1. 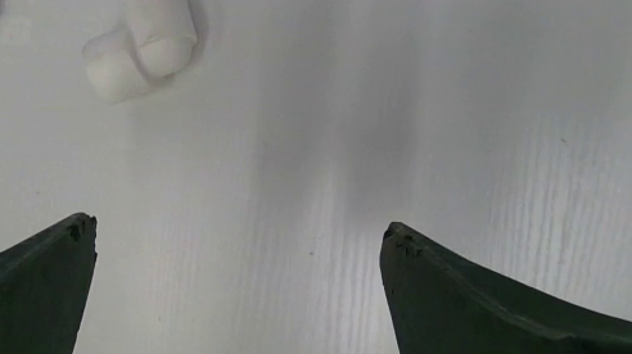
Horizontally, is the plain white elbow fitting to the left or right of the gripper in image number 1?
left
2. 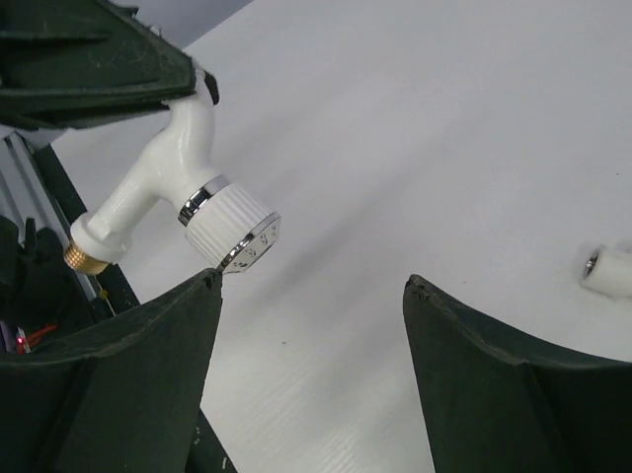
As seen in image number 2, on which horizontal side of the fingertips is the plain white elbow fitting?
right
